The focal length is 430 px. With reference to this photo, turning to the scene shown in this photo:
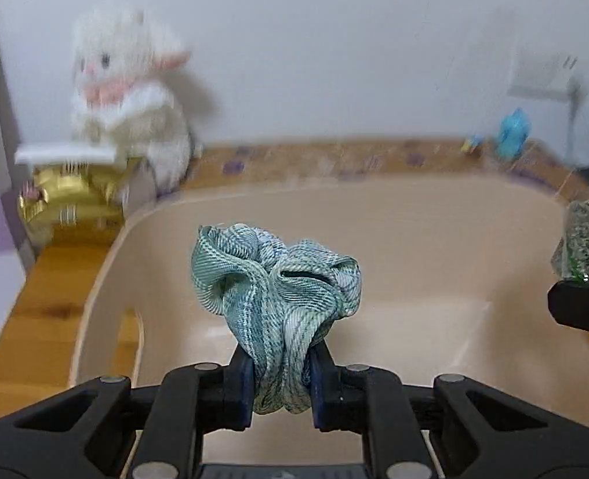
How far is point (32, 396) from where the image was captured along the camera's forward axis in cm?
27.7

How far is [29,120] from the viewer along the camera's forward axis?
22.13 inches

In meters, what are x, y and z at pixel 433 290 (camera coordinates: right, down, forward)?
(0.115, 0.041, 0.342)

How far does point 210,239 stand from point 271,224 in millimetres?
144

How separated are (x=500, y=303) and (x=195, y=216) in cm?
25.2

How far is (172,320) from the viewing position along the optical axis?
30.4 centimetres

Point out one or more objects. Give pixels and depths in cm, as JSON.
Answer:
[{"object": "wooden worktop", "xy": [32, 305], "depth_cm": 35.8}, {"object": "bunched teal striped cloth", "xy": [276, 298], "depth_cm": 13.8}, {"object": "beige plastic tub", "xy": [428, 236], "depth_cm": 31.3}]

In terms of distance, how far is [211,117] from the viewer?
606 millimetres

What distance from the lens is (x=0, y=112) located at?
54.3 cm

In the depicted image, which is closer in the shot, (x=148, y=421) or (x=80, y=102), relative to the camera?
(x=148, y=421)

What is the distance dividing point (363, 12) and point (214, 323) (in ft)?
1.51

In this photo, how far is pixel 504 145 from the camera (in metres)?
0.60

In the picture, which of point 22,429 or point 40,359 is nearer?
point 22,429

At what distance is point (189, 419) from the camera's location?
0.08 meters

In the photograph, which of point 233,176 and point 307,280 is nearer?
point 307,280

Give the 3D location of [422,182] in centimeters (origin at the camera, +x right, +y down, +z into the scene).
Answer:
(8.9, -4.0, 29.1)

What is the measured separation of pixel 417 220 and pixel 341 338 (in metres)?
0.11

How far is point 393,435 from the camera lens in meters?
0.07
